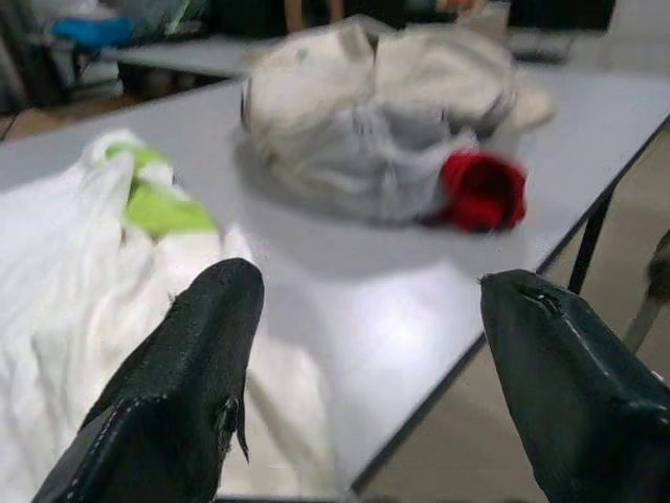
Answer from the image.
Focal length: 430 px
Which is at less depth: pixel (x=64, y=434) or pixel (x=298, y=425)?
Pixel (x=298, y=425).

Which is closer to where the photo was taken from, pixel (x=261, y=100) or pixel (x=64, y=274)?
Pixel (x=64, y=274).

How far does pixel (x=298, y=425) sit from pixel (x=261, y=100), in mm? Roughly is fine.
About 305 millimetres.

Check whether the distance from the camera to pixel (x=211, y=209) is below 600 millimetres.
Yes.

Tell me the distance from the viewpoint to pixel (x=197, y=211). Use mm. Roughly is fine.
About 353 millimetres.

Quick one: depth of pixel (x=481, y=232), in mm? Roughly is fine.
About 327 millimetres.

